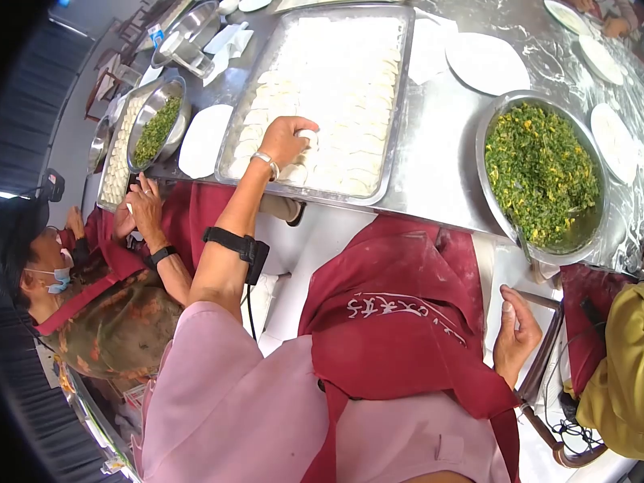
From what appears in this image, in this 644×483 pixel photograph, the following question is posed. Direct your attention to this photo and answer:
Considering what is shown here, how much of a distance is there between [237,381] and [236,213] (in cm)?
21.2

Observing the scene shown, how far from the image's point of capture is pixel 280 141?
1.095 ft

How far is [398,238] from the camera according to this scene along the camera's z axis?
445mm

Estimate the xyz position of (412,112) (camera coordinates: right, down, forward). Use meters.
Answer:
(0.158, -0.236, 0.386)

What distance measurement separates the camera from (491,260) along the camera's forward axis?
42.5 cm

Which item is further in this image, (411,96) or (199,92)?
(199,92)

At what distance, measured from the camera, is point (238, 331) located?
240mm

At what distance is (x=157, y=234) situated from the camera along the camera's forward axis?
1.549ft

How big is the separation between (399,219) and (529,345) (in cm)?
34.7

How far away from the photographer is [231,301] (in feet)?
0.978

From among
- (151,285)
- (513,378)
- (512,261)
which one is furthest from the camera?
(512,261)

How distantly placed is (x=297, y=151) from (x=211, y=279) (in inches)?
8.83

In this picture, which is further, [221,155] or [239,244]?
[221,155]

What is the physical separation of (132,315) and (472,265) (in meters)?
0.674

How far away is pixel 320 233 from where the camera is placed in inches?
40.91

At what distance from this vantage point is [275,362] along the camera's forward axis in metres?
0.199

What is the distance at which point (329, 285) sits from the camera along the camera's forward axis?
44.4 cm

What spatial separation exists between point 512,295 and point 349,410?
0.277 meters

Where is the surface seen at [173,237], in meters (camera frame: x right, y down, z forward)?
(-0.405, -0.011, 0.588)

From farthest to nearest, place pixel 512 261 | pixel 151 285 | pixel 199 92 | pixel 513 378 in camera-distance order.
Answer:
pixel 512 261, pixel 199 92, pixel 151 285, pixel 513 378

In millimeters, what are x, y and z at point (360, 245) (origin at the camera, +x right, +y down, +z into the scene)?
(73, 8, 462)

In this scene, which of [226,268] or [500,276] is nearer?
[226,268]

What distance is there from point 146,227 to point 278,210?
1.637ft
